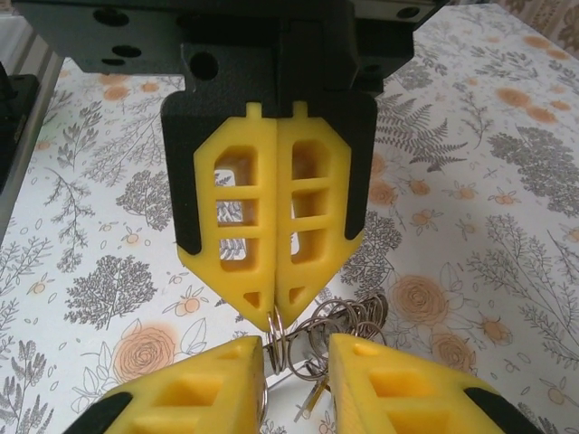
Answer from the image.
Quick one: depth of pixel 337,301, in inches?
9.9 inches
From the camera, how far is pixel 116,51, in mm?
85 millimeters
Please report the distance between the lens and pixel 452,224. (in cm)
30.6 centimeters
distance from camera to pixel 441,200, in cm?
32.4 centimeters
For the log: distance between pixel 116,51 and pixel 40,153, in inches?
13.2 inches
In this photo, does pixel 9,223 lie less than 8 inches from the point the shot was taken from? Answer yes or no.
no
